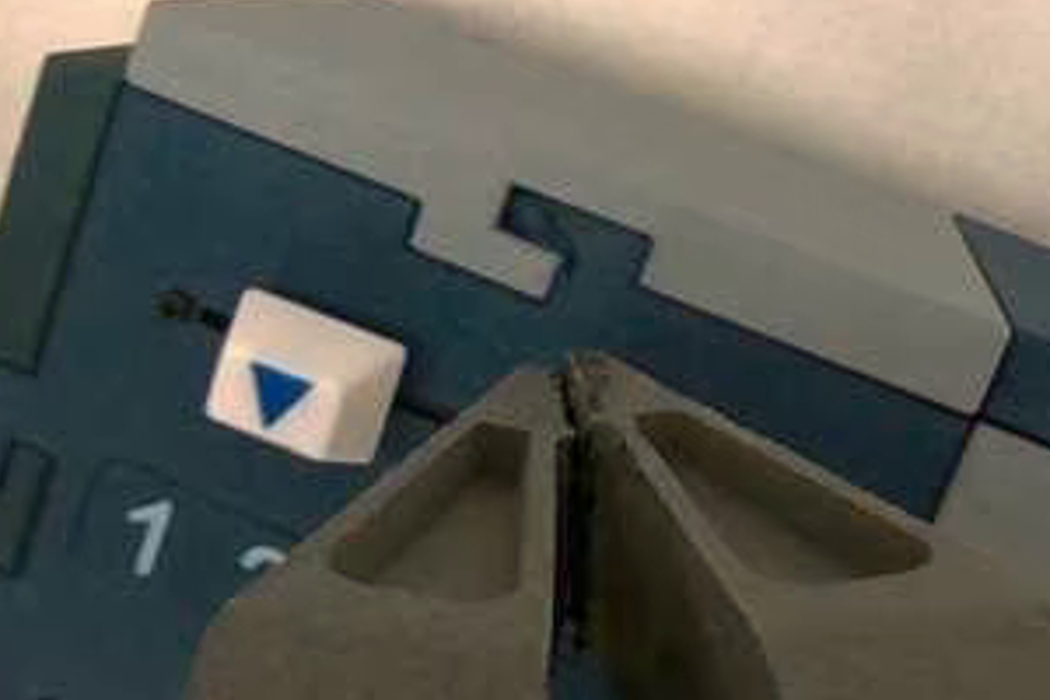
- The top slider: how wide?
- 1.9 cm.
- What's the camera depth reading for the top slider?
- 15.8 cm.
